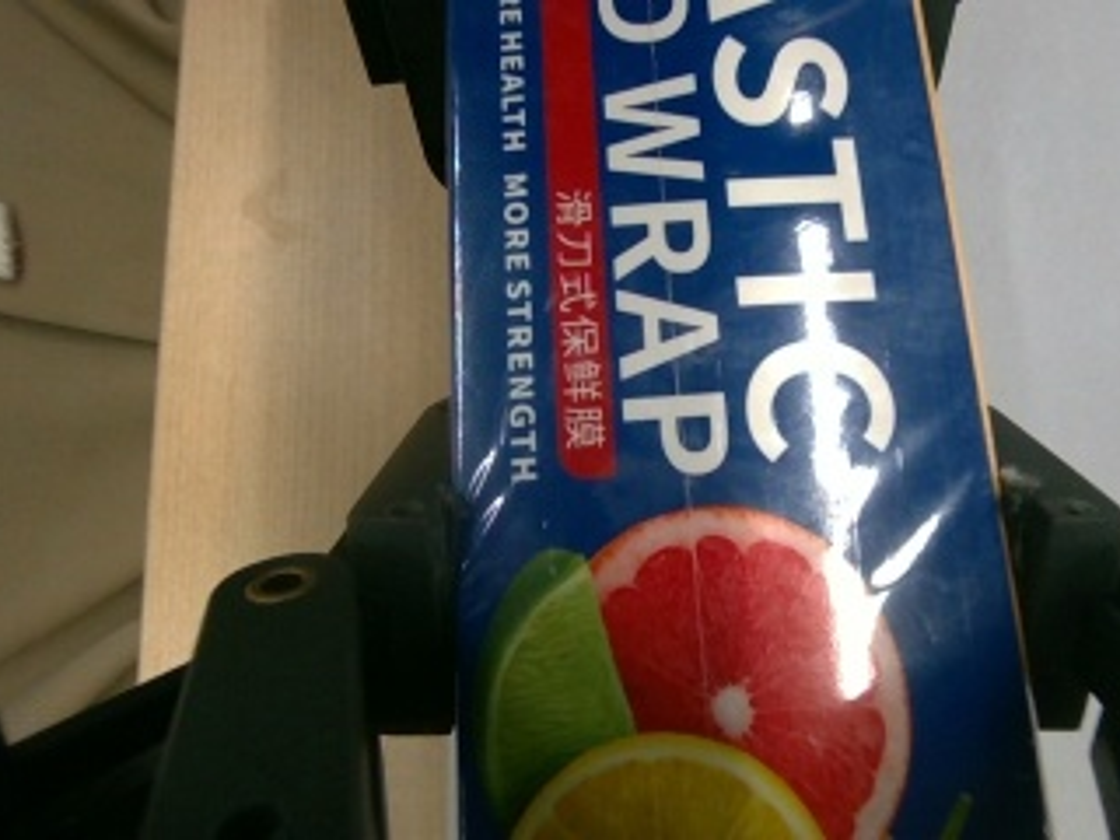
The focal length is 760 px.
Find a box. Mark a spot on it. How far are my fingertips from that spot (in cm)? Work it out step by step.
Where the fingertips would meet: pixel (720, 463), depth: about 11.2 cm
Box: pixel (726, 439), depth: about 6.3 cm
Ahead = object depth - fingertip depth = 6.3 - 11.2 = -4.9 cm
Right of the fingertips: about -0.3 cm
Down from the fingertips: about -0.5 cm
Total distance = sqrt(ahead^2 + right^2 + down^2) = sqrt((-4.9)^2 + (-0.3)^2 + (-0.5)^2) = 4.9 cm
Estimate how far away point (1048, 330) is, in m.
0.171
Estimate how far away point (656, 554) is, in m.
0.062
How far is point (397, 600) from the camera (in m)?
0.063
